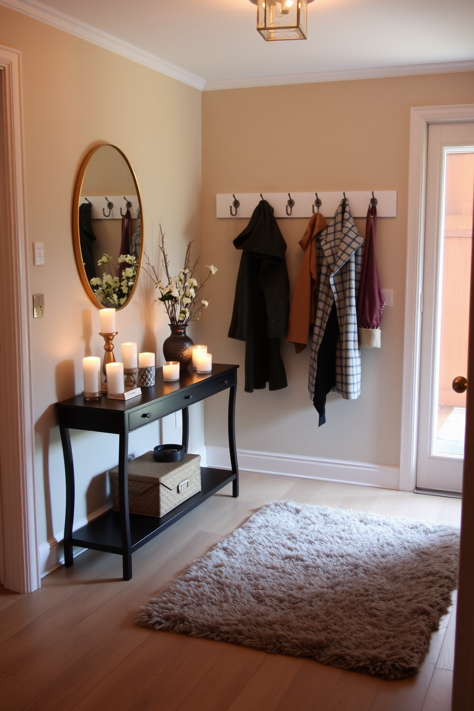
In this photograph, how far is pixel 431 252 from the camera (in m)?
3.66

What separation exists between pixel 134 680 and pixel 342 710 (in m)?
0.68

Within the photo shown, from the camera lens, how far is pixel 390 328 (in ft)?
12.3

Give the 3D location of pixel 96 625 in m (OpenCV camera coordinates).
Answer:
(-0.53, 1.02, 2.44)

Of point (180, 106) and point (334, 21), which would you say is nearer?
point (334, 21)

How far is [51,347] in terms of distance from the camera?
2.79m

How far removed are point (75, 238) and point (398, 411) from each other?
6.86 ft

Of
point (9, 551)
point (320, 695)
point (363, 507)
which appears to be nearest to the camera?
point (320, 695)

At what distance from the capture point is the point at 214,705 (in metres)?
2.02

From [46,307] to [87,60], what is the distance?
114 cm

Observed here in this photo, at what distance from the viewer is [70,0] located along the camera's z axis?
100.0 inches

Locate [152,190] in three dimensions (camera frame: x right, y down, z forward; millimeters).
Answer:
(-457, -887, 3488)

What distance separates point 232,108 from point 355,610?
9.48 ft

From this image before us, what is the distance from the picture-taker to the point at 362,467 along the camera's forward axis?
392cm

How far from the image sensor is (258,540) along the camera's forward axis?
122 inches

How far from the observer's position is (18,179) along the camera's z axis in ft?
8.27

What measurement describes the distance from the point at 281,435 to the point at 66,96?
2.32 metres

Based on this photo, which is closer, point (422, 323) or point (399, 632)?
point (399, 632)

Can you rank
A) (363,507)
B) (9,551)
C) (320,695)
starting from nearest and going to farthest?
1. (320,695)
2. (9,551)
3. (363,507)

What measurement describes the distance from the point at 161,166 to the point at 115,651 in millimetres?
2450

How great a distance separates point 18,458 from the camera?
2.62 meters

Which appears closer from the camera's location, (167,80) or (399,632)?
(399,632)

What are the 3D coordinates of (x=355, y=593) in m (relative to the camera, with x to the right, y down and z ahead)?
(0.47, 0.96, 2.60)
